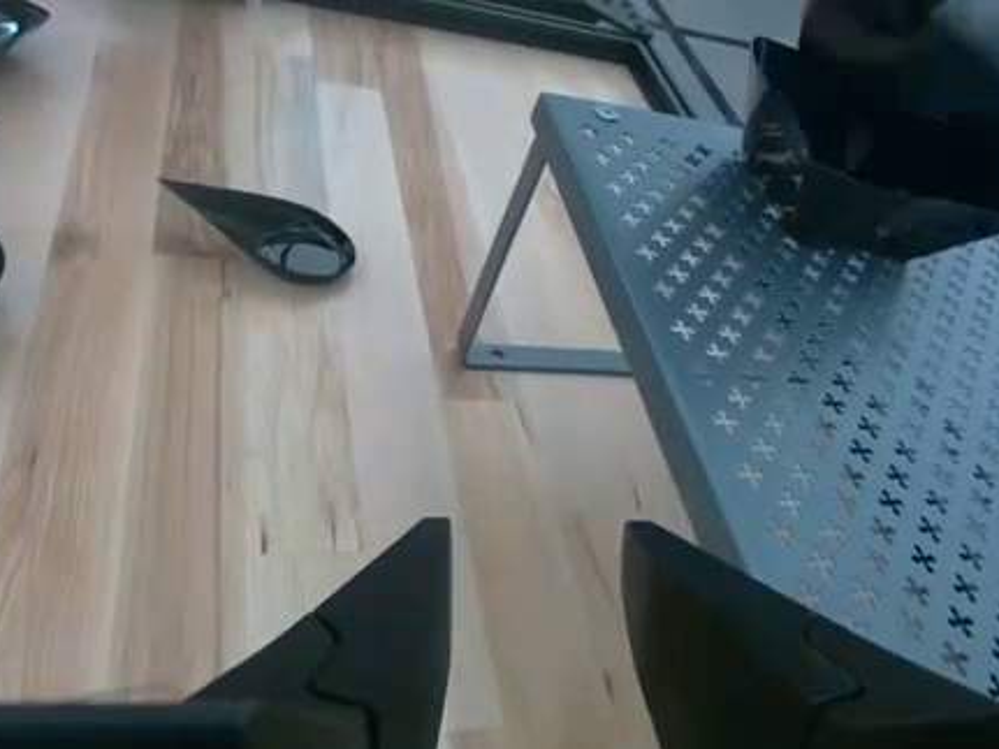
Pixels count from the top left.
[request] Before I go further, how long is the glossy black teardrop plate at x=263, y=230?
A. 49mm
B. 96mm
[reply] B
